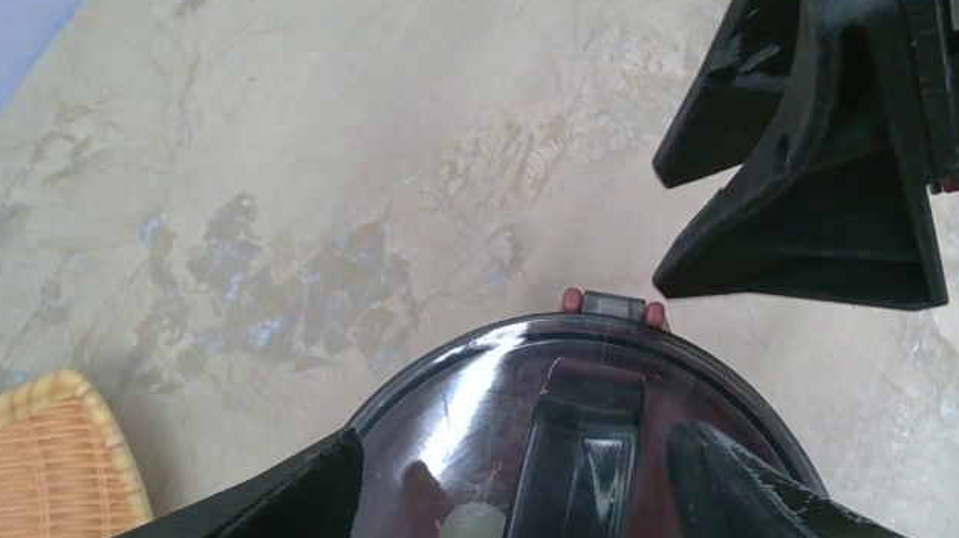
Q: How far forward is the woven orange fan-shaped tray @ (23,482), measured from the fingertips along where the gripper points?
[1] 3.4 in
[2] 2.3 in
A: [1] 3.4 in
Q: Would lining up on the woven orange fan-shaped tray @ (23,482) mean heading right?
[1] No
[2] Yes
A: [1] No
